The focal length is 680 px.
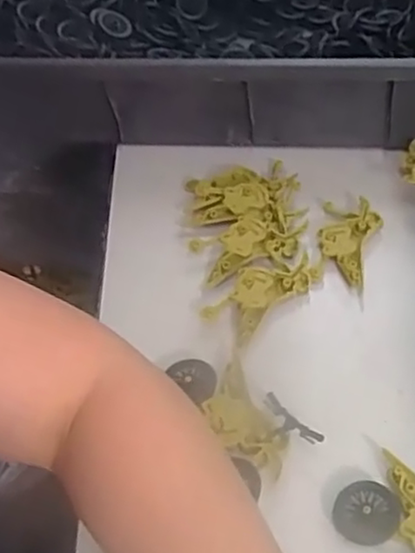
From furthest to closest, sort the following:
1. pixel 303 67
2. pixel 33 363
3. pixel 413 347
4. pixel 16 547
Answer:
pixel 303 67
pixel 413 347
pixel 16 547
pixel 33 363

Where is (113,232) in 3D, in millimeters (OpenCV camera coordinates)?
(-79, -37, 592)

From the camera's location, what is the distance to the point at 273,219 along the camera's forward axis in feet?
1.884

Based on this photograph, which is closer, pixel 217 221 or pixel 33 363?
pixel 33 363

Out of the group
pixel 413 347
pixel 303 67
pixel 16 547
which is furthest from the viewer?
pixel 303 67

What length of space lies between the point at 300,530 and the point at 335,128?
38.2 cm

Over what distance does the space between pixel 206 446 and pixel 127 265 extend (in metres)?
0.256

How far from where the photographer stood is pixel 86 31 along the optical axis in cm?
71.6

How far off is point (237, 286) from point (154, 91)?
0.203 m

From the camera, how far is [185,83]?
596 millimetres

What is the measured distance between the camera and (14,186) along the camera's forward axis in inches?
36.04

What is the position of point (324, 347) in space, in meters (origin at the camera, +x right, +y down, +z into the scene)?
(0.086, 0.052, 0.485)

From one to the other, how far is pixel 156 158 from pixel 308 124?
0.486 feet

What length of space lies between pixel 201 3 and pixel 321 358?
501 millimetres

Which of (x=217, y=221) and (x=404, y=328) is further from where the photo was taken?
(x=217, y=221)

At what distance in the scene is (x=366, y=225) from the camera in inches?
22.03

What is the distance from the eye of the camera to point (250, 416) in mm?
440

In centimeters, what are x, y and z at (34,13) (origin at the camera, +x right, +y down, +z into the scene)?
(-18.2, -28.0, 74.4)

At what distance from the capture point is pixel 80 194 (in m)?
0.914

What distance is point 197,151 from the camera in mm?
659

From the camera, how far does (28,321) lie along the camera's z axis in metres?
0.323

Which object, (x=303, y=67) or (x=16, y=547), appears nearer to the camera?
(x=16, y=547)

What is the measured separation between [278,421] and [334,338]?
89 mm
